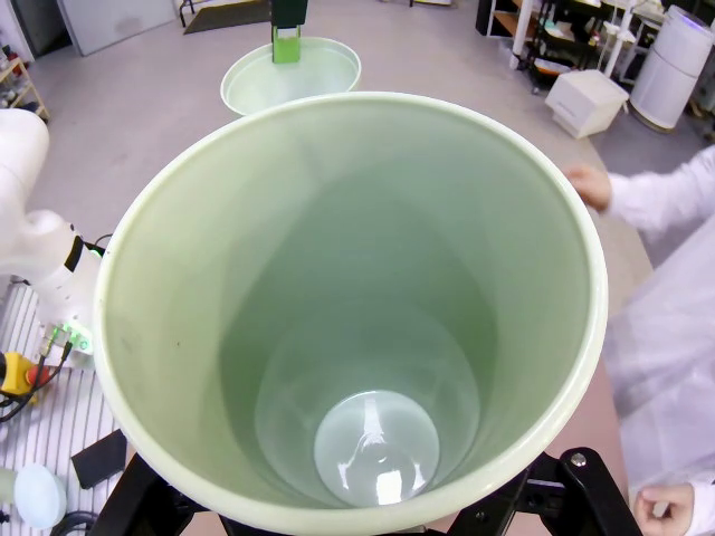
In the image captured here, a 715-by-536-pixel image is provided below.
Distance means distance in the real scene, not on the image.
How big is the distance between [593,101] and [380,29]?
1.68 m

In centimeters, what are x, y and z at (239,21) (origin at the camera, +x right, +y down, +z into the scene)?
(-101.7, -211.2, 278.0)

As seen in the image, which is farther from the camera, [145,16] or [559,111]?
[145,16]

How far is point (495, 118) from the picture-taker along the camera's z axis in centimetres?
208.3

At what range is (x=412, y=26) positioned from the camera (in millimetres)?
2695

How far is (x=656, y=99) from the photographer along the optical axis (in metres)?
2.02

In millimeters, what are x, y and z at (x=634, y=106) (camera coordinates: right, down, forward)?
(1897, -1195, 2210)

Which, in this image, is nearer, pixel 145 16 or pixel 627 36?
pixel 627 36

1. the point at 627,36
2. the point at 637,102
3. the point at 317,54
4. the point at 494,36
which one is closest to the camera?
the point at 317,54

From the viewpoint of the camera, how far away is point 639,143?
6.746 ft

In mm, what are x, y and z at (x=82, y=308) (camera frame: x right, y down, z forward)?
(-444, 50, 534)

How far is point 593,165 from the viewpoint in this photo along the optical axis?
1911 mm

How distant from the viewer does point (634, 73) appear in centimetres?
236.9

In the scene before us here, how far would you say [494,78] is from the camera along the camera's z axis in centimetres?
231.5

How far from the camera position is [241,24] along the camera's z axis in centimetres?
275.7

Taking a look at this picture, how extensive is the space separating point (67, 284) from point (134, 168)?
67.15 inches

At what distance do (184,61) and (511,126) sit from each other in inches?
89.69

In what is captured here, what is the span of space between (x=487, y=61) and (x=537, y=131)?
77.7 cm

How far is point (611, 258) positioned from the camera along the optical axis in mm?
1591

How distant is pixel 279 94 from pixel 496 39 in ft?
10.09

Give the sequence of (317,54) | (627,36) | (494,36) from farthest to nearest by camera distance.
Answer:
1. (494,36)
2. (627,36)
3. (317,54)

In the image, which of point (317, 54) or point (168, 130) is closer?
point (317, 54)

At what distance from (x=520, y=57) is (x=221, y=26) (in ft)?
7.69
